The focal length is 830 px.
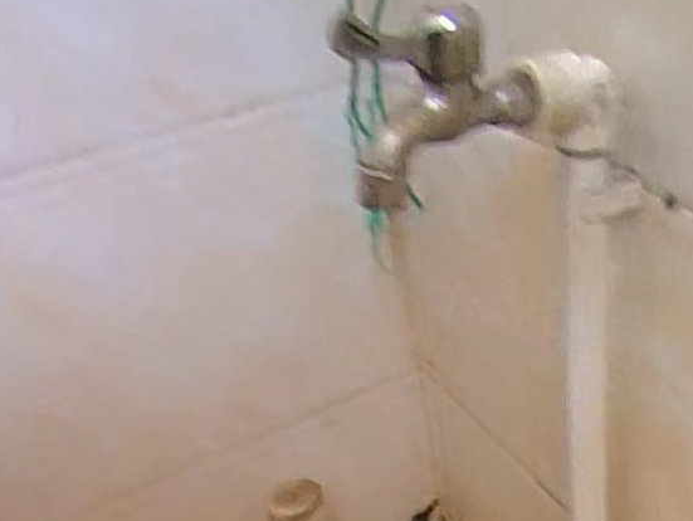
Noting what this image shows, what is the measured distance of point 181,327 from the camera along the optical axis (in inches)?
27.46

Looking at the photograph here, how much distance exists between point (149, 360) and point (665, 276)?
429 millimetres

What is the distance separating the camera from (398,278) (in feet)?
2.414

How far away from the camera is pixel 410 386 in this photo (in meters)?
0.819

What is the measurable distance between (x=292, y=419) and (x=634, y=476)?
1.090 feet

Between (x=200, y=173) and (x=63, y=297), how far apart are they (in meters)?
0.137

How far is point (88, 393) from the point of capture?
66.8 cm

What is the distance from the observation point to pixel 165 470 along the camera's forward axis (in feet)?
2.344

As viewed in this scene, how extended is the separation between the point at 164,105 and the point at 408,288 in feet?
0.894

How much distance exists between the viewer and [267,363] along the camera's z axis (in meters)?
0.744

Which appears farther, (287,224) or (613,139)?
(287,224)

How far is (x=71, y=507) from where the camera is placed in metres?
0.694

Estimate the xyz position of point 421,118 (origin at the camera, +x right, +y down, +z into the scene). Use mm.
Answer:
(33, -61, 352)

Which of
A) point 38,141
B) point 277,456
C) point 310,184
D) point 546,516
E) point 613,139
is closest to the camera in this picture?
point 613,139

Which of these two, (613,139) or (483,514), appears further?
(483,514)

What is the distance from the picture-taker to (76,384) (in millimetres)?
662

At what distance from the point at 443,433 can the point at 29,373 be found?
15.85 inches

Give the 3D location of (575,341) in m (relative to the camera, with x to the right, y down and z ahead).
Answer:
(0.136, 0.048, 0.485)

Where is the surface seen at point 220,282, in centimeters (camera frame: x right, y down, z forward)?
(-10.4, 1.8, 70.0)

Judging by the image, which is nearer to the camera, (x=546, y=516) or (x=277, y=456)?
(x=277, y=456)

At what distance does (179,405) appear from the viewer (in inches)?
27.72

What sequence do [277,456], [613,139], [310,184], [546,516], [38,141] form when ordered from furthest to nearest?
[546,516]
[277,456]
[310,184]
[38,141]
[613,139]

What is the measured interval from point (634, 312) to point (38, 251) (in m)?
0.419
